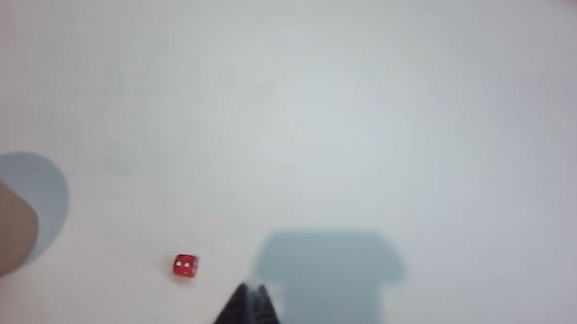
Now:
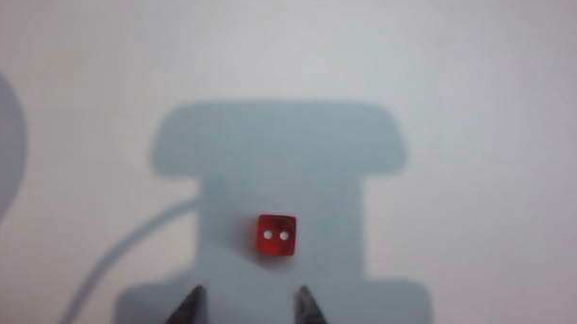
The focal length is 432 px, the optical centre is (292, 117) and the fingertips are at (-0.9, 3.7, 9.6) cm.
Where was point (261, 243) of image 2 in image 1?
[174, 268]
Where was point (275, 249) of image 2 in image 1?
[182, 272]
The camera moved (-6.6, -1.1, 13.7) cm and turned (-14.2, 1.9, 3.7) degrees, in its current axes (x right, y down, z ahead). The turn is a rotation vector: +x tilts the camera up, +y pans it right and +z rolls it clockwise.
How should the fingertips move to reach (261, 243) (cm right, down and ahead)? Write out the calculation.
Same point in image 1: (174, 268)
Lens distortion: small
With the camera's turn undone = (174, 268) rotated by (14.2, -1.9, -3.7) degrees = (172, 163)
Parallax in x = 172 − 261 = -89 px
Pixels from centre = 172 − 292 = -120 px
Depth = (focal length × move right − pixels from centre × move ahead) ÷ parallax = (432 × (-6.6) − (-120) × 13.7) ÷ (-89) = (-2851.2 − (-1644)) ÷ (-89) = -1207.2 ÷ (-89) = 13.6 cm
Right of the camera = (x − centre x) × depth ÷ focal length = (261 − 292) × 13.6 ÷ 432 = -1.0 cm
Down from the camera = (y − centre y) × depth ÷ focal length = (243 − 117) × 13.6 ÷ 432 = 4.0 cm
Offset = (right, down, depth) − fingertips = (-1.0, 4.0, 13.6) − (-0.9, 3.7, 9.6) = (-0.1, 0.3, 4.0) cm
Between the fingers? no
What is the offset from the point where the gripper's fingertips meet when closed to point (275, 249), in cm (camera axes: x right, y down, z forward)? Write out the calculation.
Same point in image 1: (182, 272)
Lens distortion: small
With the camera's turn undone = (182, 272) rotated by (14.2, -1.9, -3.7) degrees = (180, 166)
Parallax in x = 180 − 275 = -95 px
Pixels from centre = 180 − 292 = -112 px
Depth = (focal length × move right − pixels from centre × move ahead) ÷ parallax = (432 × (-6.6) − (-112) × 13.7) ÷ (-95) = (-2851.2 − (-1534.4)) ÷ (-95) = -1316.8 ÷ (-95) = 13.9 cm
Right of the camera = (x − centre x) × depth ÷ focal length = (275 − 292) × 13.9 ÷ 432 = -0.5 cm
Down from the camera = (y − centre y) × depth ÷ focal length = (249 − 117) × 13.9 ÷ 432 = 4.2 cm
Offset = (right, down, depth) − fingertips = (-0.5, 4.2, 13.9) − (-0.9, 3.7, 9.6) = (0.4, 0.5, 4.3) cm
Between the fingers? no
